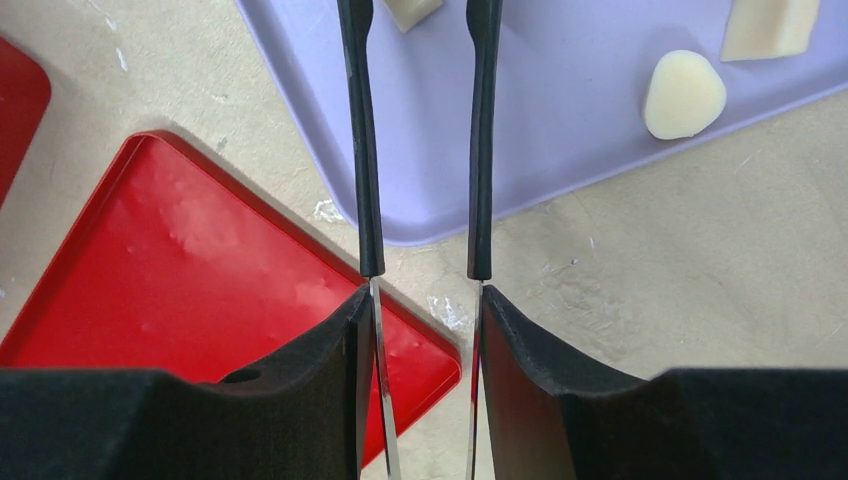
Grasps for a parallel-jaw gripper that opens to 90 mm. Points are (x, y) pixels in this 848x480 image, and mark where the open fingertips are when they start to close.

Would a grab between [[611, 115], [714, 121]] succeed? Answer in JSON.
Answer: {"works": true}

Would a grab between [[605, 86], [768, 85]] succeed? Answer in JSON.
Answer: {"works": false, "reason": "blocked"}

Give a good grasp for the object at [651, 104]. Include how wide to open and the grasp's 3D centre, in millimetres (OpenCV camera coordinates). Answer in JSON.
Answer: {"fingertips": [[591, 85], [745, 103]], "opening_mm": 69, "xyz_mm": [103, -66, 187]}

